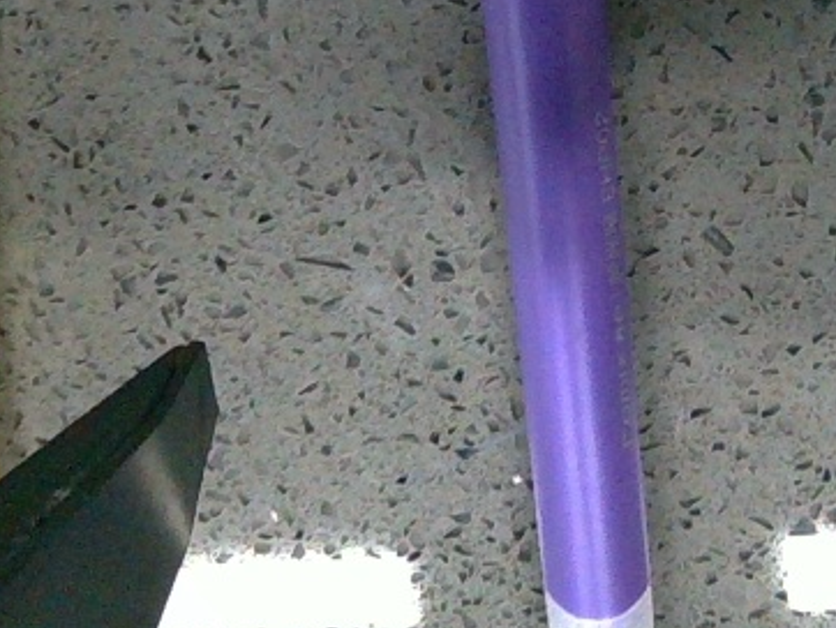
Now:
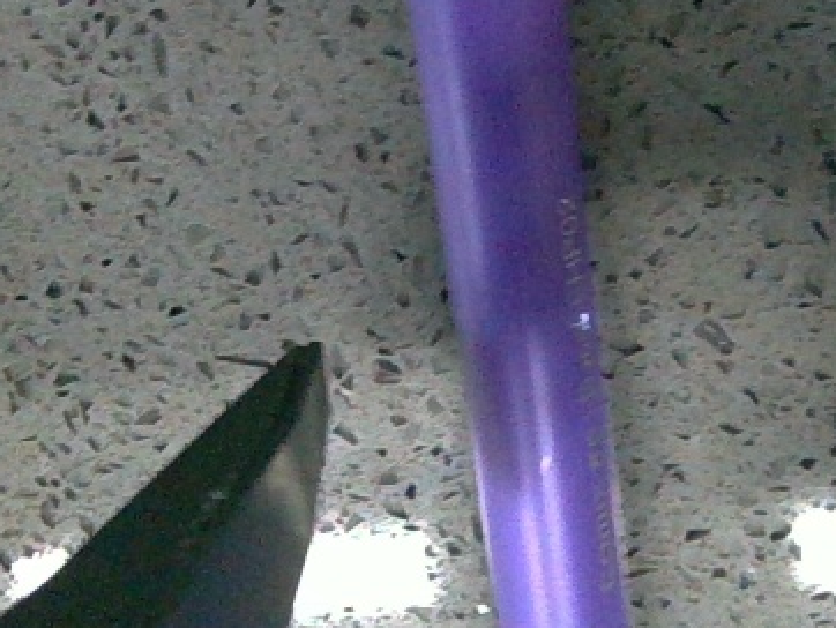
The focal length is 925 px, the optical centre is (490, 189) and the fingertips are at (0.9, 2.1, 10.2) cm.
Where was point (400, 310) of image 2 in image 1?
[456, 217]
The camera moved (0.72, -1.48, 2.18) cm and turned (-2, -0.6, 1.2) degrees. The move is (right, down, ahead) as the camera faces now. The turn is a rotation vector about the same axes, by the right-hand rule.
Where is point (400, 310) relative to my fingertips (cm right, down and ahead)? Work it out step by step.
In image 1: (456, 217)
Lens distortion: small
Without the rotation = (456, 217) rotated by (2, 0.6, -1.2) degrees = (466, 185)
Disparity in y = 185 - 310 = -125 px
Pixels from centre = 185 - 189 = -4 px
Depth = (focal length * move down - pixels from centre * move ahead) / disparity = (925 * (-1.48) - (-4) * 2.18) / (-125) = (-1369 - (-8.72)) / (-125) = -1360.28 / (-125) = 10.9 cm
Right of the camera = (x - centre x) * depth / focal length = (400 - 490) * 10.9 / 925 = -1.1 cm
Down from the camera = (y - centre y) * depth / focal length = (310 - 189) * 10.9 / 925 = 1.4 cm
Offset = (right, down, depth) - fingertips = (-1.1, 1.4, 10.9) - (0.9, 2.1, 10.2) = (-2.0, -0.7, 0.7) cm
Between the fingers? maybe
